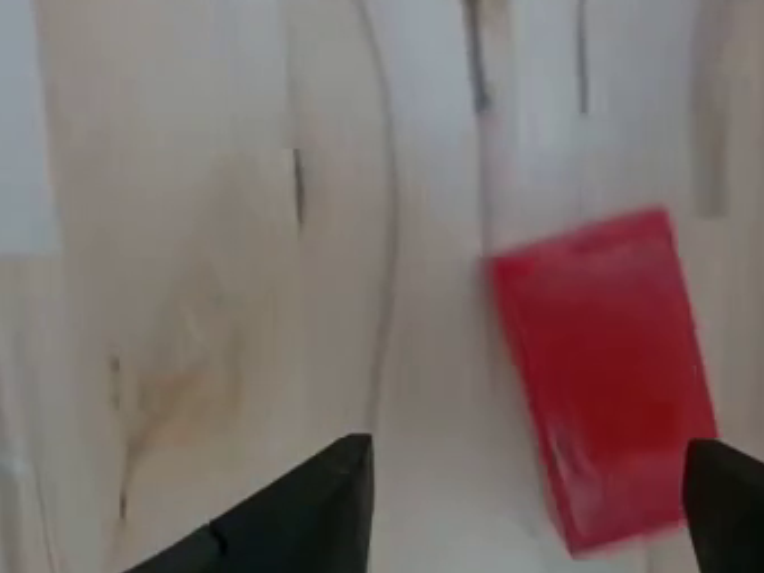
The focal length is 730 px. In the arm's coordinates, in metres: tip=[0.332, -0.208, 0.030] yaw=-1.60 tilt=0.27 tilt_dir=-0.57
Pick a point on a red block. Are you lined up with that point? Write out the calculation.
Red block: at (589, 292)
Going straight down, the gripper lands at: (484, 406)
Gap right in the picture: about 0.016 m
Gap up in the picture: about 0.024 m
Picture right, in the arm's axes = (cos(yaw), sin(yaw)) = (cos(-1.60), sin(-1.60)) = (-0.029, -1.000)
Picture up, in the arm's axes = (-sin(yaw), cos(yaw)) = (1.000, -0.029)
Move = gap right * picture right + gap up * picture up = 0.016 * (-0.029, -1.000) + 0.024 * (1.000, -0.029) = (0.024, -0.017) m
Goal = tip + move = (0.332, -0.208) + (0.024, -0.017) = (0.356, -0.225) m
Distance to move = sqrt(0.024^2 + (-0.017)^2) = 0.029 m
Lined up (within 0.02 m)? 0.029 >= 0.02, so no
